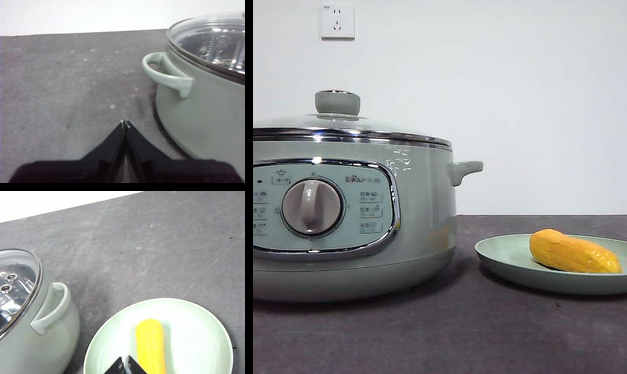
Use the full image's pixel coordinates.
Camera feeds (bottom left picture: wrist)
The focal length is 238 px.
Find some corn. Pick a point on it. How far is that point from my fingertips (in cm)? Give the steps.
Where the fingertips would meet: at (124, 362), depth ≈ 13.4 cm
Corn: at (152, 350), depth ≈ 31.0 cm
Forward = object depth - fingertip depth = 31.0 - 13.4 = 17.6 cm
Right of the fingertips ≈ 3.6 cm
Down from the fingertips ≈ 1.7 cm
Distance = sqrt(forward^2 + right^2 + down^2) = sqrt(17.6^2 + 3.6^2 + 1.7^2) = 18.0 cm
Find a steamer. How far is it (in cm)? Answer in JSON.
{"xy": [10, 344], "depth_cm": 27.4}
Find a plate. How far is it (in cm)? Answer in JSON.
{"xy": [200, 344], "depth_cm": 33.1}
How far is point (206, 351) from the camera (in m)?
0.321
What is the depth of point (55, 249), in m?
0.650
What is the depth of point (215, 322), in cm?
32.3
